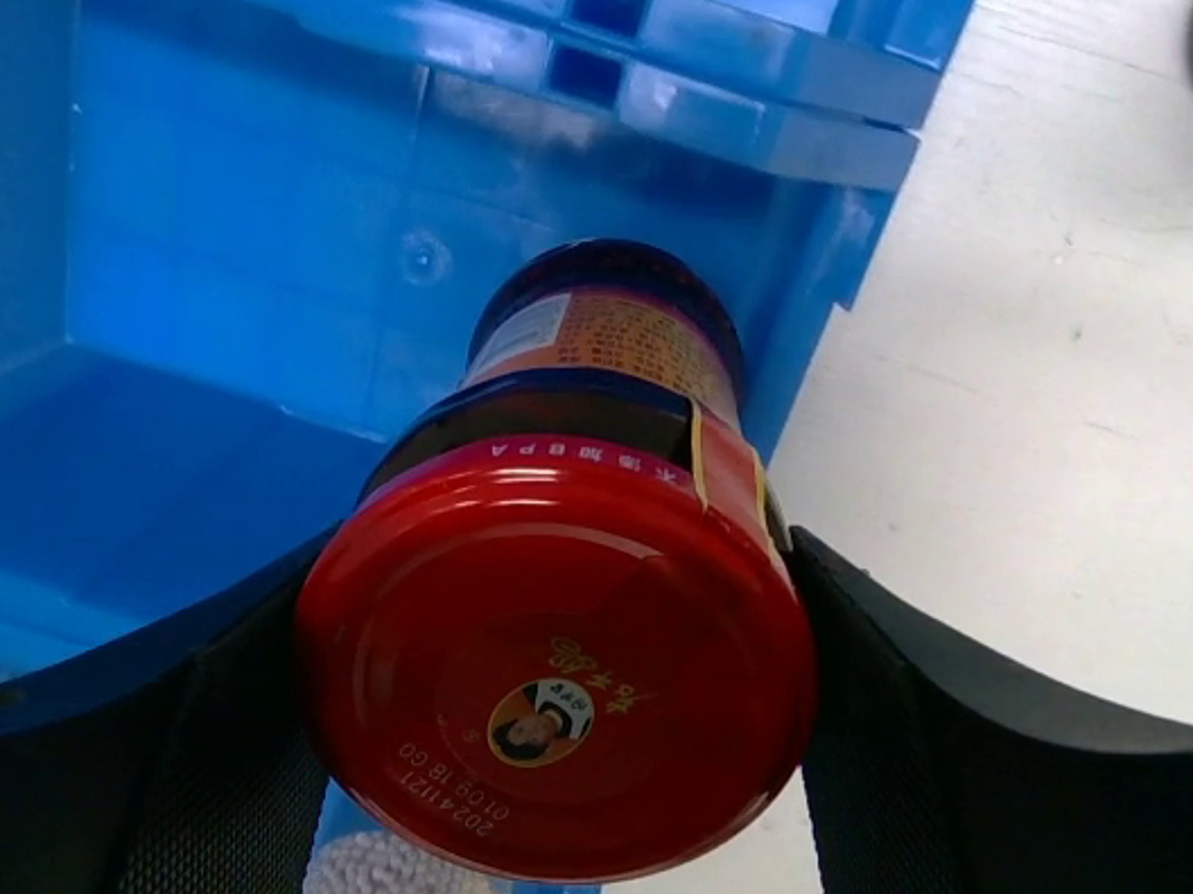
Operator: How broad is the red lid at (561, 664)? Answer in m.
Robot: 0.06
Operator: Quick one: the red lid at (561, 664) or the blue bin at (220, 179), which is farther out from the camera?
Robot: blue bin
